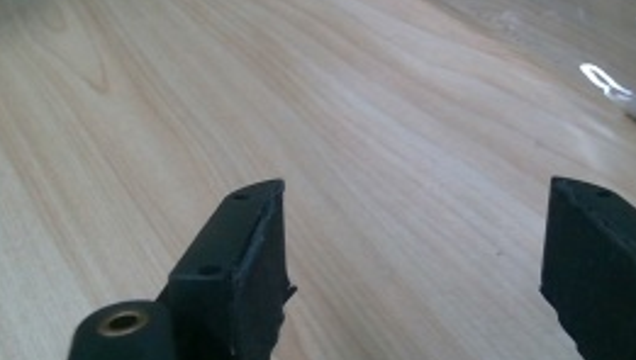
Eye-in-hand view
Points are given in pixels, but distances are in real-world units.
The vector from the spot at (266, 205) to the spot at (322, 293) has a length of 75 mm.
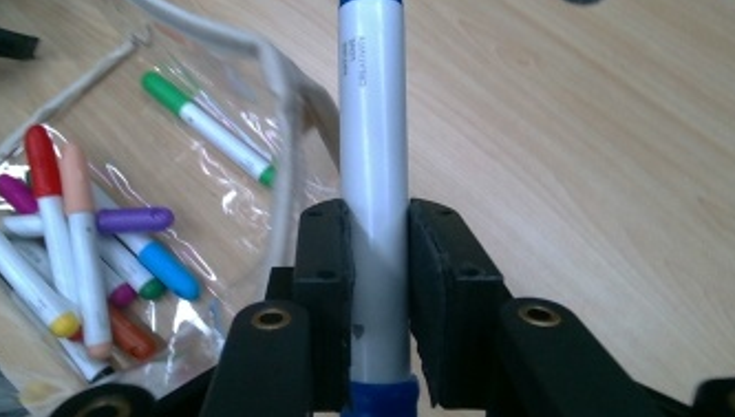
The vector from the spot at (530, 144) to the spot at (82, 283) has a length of 315 mm.
